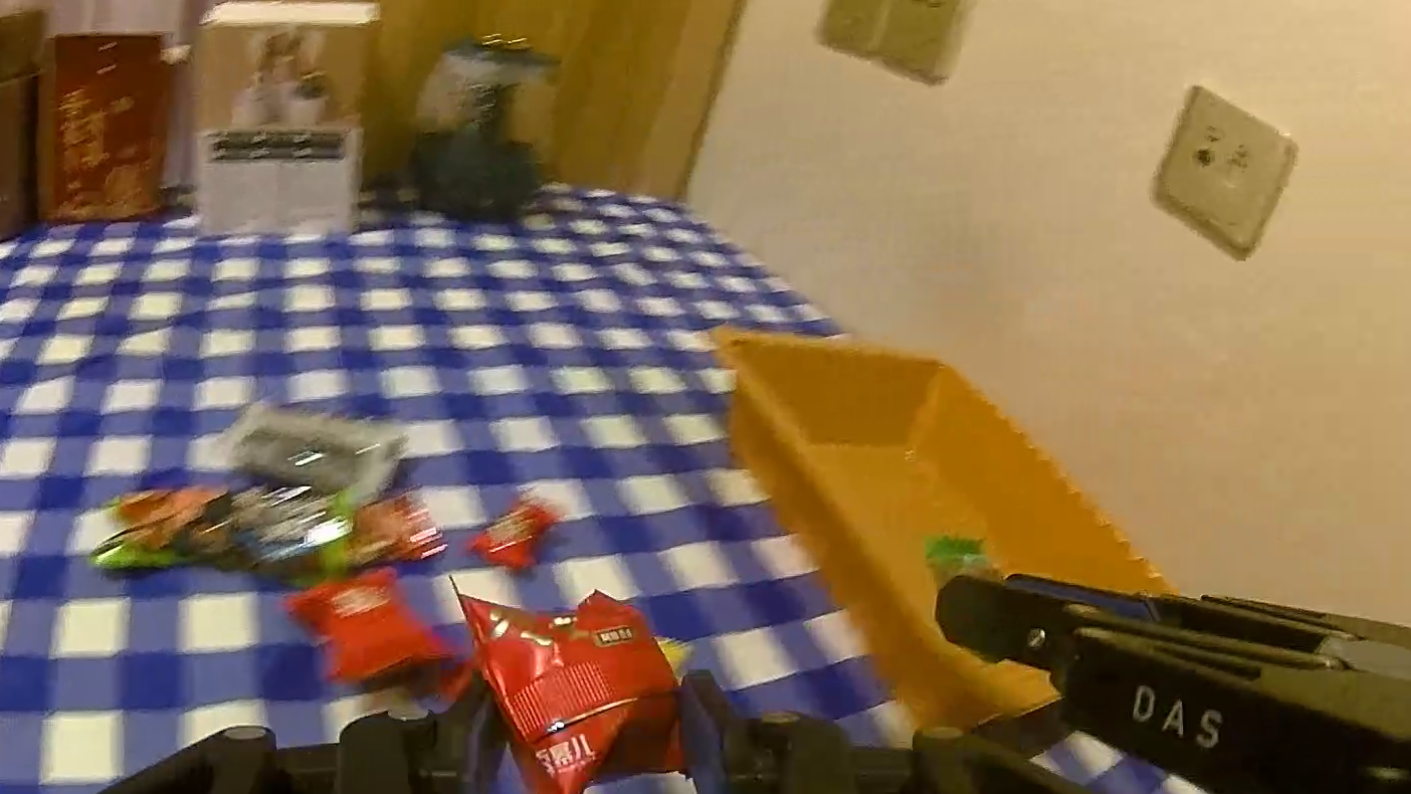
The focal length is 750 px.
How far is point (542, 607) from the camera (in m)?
0.317
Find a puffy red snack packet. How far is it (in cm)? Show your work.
Location: (508, 543)
Endpoints: (496, 563), (539, 499)
Apparent size = √((539 − 496)² + (563 − 499)²) = 77 px
Physical size ≈ 3.5 cm
Depth = focal length × physical size / apparent size = 750 × 3.5 / 77 = 34.1 cm
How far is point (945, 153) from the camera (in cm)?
52.0
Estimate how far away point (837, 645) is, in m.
0.337
